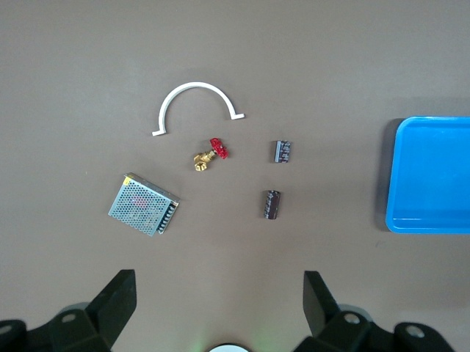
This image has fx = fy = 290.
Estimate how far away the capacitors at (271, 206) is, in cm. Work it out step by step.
Physical span ≈ 6.7 cm
Edge pixels: (270, 219), (273, 190)
Span in the image = √((273 − 270)² + (219 − 190)²) = 29 px
Distance from the camera = focal length × physical span / span in the image = 290 × 6.7 / 29 = 67.0 cm
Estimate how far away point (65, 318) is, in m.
0.10
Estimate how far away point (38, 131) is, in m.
0.62
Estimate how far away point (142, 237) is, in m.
0.68
